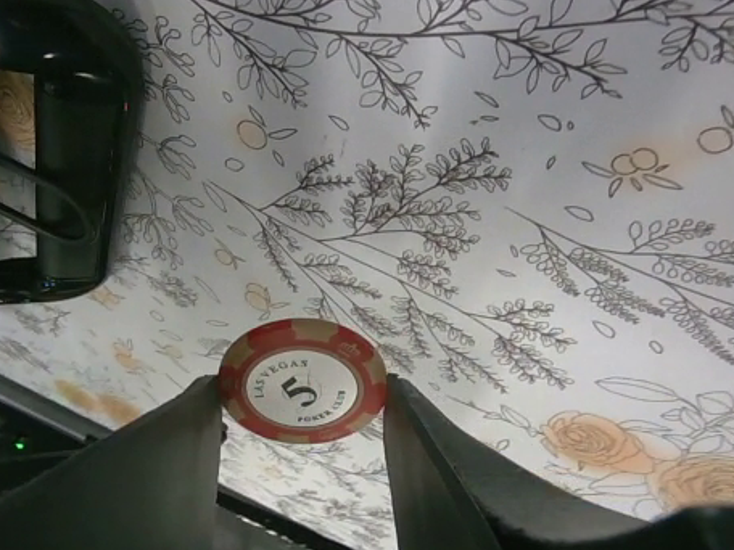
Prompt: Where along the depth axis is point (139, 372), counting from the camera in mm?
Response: About 303 mm.

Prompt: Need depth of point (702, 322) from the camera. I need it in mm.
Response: About 157 mm.

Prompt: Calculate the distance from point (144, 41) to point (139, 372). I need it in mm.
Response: About 184 mm.

